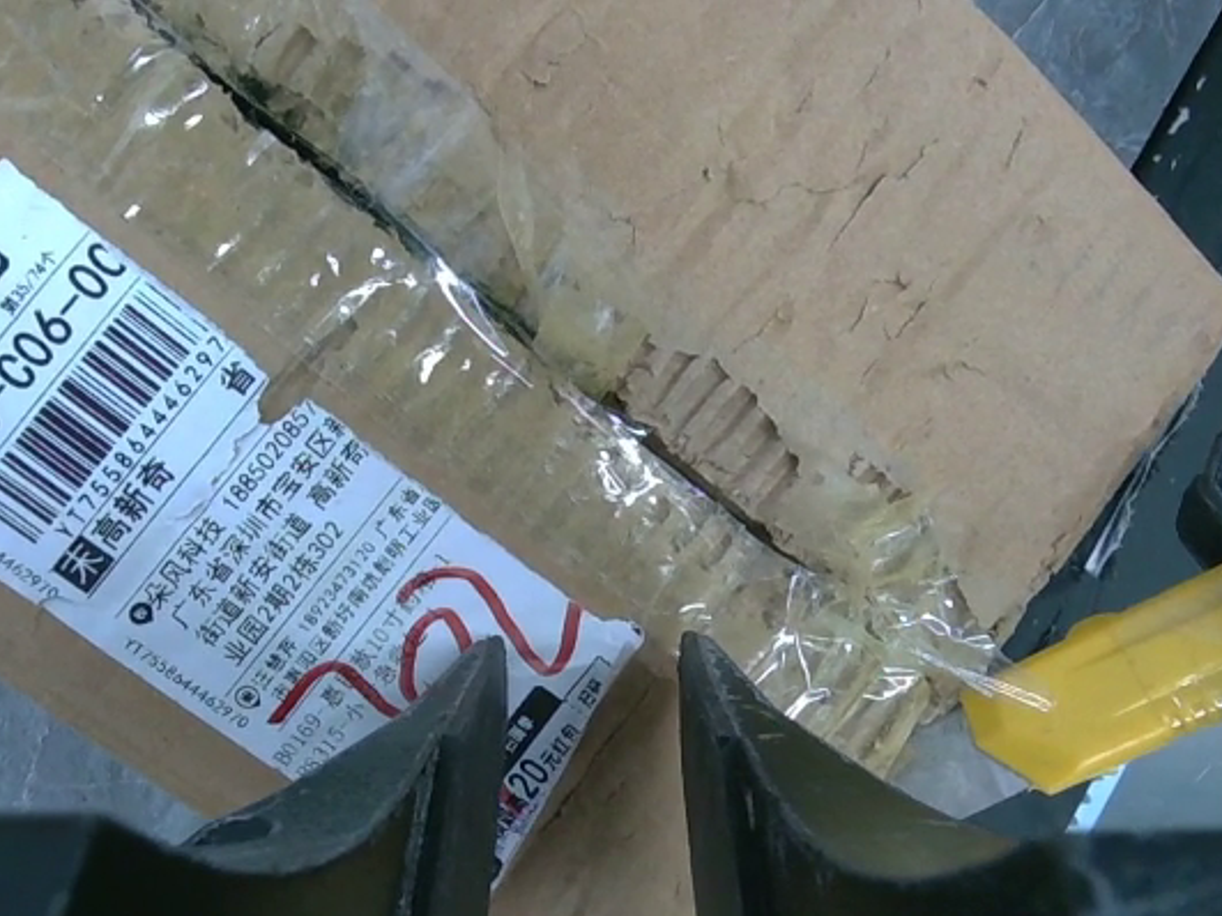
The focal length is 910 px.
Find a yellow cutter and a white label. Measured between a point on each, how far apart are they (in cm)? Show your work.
Yellow cutter: pixel (1170, 668), depth ≈ 15.0 cm
White label: pixel (54, 415), depth ≈ 13.2 cm
Difference in the image plane ≈ 18.0 cm
Depth difference = 15.0 - 13.2 = 1.8 cm
Total distance = √(difference in the image plane² + depth difference²) = √(18.0² + 1.8²) = 18.1 cm
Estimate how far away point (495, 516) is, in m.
0.14
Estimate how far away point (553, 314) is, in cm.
14.4
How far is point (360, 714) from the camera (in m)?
0.14
